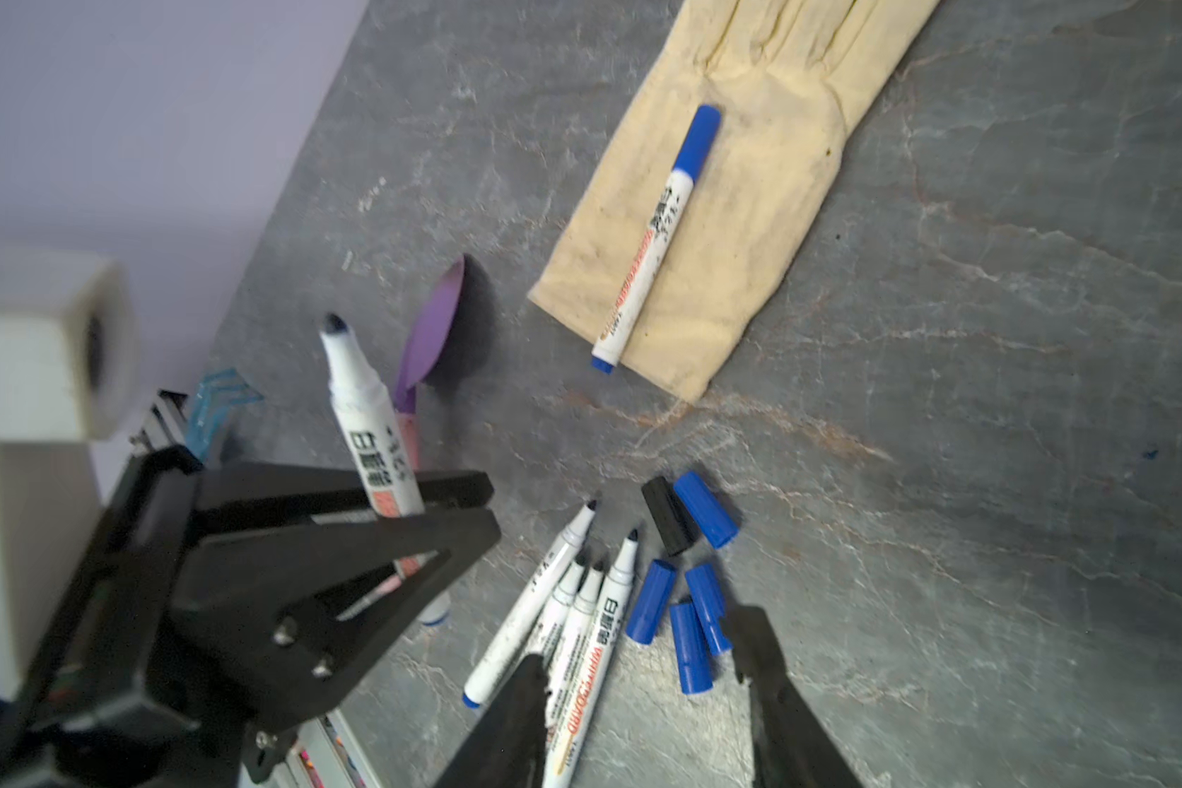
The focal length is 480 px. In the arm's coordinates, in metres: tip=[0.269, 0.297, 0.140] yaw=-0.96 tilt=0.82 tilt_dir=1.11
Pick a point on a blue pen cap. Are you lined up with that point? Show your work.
Blue pen cap: pixel (702, 581)
Going straight down, the gripper lands at: (775, 596)
Error right in the image ≈ -0.029 m
Error up in the image ≈ 0.006 m
Image right, in the arm's axes = (cos(yaw), sin(yaw)) = (cos(-0.96), sin(-0.96)) = (0.574, -0.819)
Image up, in the arm's axes = (-sin(yaw), cos(yaw)) = (0.819, 0.574)
Move = error right · image right + error up · image up = -0.029 · (0.574, -0.819) + 0.006 · (0.819, 0.574) = (-0.012, 0.027) m
Goal = tip + move = (0.269, 0.297) + (-0.012, 0.027) = (0.257, 0.324) m
Length of the move = √((-0.012)² + 0.027²) = 0.030 m
Lined up (within 0.02 m)? 0.030 ≥ 0.02, so no
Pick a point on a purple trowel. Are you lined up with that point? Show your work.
Purple trowel: pixel (428, 333)
Going straight down, the gripper lands at: (775, 596)
Error right in the image ≈ -0.200 m
Error up in the image ≈ 0.138 m
Image right, in the arm's axes = (cos(yaw), sin(yaw)) = (cos(-0.96), sin(-0.96)) = (0.574, -0.819)
Image up, in the arm's axes = (-sin(yaw), cos(yaw)) = (0.819, 0.574)
Move = error right · image right + error up · image up = -0.200 · (0.574, -0.819) + 0.138 · (0.819, 0.574) = (-0.002, 0.243) m
Goal = tip + move = (0.269, 0.297) + (-0.002, 0.243) = (0.267, 0.540) m
Length of the move = √((-0.002)² + 0.243²) = 0.243 m
Lined up (within 0.02 m)? 0.243 ≥ 0.02, so no
